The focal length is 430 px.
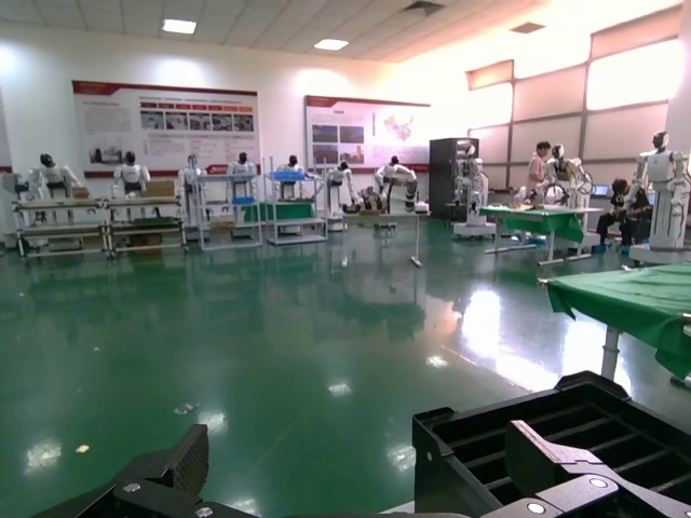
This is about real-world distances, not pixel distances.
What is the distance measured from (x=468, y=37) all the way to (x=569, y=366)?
5870mm

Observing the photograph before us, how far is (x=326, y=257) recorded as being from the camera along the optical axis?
5.56 meters

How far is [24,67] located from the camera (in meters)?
6.02

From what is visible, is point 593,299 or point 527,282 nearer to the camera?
point 593,299

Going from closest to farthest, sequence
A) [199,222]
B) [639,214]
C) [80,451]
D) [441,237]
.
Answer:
[80,451] < [639,214] < [199,222] < [441,237]

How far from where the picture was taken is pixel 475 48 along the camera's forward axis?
713.8cm

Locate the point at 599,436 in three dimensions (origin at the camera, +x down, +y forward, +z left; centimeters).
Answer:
(24.8, 57.8, -35.4)

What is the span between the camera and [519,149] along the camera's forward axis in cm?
748.4

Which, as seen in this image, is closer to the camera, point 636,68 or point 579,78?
point 636,68

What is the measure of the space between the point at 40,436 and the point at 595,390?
2.30 metres

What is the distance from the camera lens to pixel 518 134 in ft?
24.52

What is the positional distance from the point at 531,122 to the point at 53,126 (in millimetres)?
7638

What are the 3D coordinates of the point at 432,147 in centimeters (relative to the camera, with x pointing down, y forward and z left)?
(-204.6, 789.7, -167.3)

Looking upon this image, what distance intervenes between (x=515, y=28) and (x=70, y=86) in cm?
671.4

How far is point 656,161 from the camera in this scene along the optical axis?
4.55m

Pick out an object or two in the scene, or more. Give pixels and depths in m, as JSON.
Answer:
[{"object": "black container", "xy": [476, 442], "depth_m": 0.557}]

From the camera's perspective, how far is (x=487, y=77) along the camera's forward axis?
7.95 metres

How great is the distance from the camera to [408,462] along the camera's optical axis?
175.3 centimetres
